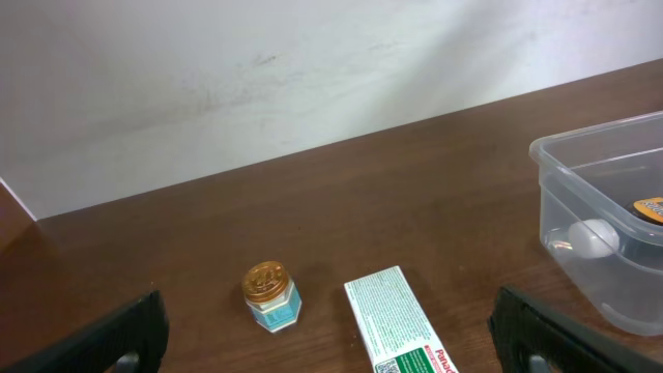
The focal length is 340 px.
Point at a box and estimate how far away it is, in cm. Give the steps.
Position in the image: (401, 341)
Edge pixels: (366, 347), (424, 314)
Size in pixels = √((424 - 366)² + (347 - 314)²) = 67 px
True size ≈ 4.8 cm
Distance from the camera = focal length × true size / size in pixels = 340 × 4.8 / 67 = 24.4 cm
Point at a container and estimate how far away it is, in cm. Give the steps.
Position in the image: (599, 161)
Edge pixels: (596, 125), (596, 309)
Size in pixels = 309 - 125 = 184 px
True size ≈ 14.3 cm
Distance from the camera = focal length × true size / size in pixels = 340 × 14.3 / 184 = 26.4 cm
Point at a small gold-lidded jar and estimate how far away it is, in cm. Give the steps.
Position in the image: (267, 285)
Edge pixels: (256, 265), (286, 325)
Size in pixels = √((286 - 256)² + (325 - 265)²) = 67 px
True size ≈ 5.9 cm
Distance from the camera = focal length × true size / size in pixels = 340 × 5.9 / 67 = 29.9 cm
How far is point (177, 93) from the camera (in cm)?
55.2
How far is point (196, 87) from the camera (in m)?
0.550
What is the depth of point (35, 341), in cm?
36.3
